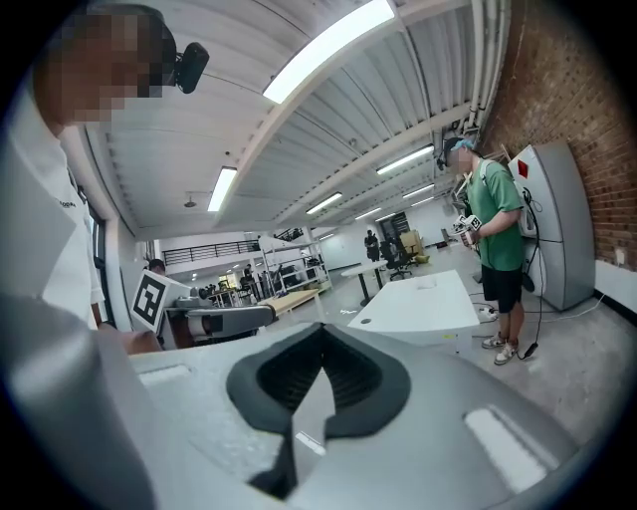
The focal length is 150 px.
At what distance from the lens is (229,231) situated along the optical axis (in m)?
3.617

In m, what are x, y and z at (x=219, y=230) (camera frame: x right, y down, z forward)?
(-2.638, -0.521, 3.418)

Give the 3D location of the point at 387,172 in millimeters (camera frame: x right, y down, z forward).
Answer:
(1700, -2044, 3527)

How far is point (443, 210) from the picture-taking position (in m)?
4.612

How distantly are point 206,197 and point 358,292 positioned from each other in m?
4.161

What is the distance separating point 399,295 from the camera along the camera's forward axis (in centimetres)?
90.6

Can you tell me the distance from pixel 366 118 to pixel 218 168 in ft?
7.432

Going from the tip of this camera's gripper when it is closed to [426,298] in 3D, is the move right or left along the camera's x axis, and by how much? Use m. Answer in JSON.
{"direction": "right", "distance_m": 0.577}

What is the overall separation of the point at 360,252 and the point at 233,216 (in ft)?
14.410

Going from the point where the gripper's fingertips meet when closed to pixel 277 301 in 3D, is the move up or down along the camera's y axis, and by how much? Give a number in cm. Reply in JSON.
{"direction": "down", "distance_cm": 64.8}

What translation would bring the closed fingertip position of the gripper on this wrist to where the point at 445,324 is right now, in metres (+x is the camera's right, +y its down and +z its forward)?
(0.465, 0.221, 0.334)

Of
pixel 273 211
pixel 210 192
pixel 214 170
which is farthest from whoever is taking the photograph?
pixel 273 211

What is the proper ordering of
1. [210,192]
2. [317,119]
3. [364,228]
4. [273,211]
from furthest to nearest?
[364,228] → [273,211] → [210,192] → [317,119]

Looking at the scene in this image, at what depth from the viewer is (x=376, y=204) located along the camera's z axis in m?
5.262

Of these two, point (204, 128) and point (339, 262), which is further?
point (339, 262)

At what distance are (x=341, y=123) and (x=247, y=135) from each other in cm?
126.5

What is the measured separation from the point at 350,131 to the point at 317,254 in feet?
12.349

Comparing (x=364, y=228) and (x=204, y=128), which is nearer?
(x=204, y=128)

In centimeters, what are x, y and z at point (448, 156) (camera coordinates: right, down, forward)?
(288.2, -215.8, 253.1)

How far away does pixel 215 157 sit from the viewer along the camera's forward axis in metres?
1.605

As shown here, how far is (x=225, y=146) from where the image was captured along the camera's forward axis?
1512 mm

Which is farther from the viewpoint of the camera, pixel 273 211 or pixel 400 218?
pixel 400 218

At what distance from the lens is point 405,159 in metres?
2.315

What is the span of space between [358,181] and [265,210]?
8.476ft

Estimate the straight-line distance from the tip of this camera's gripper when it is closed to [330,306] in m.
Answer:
3.648

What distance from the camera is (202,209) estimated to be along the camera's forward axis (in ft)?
8.623

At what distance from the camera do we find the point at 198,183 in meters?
1.911
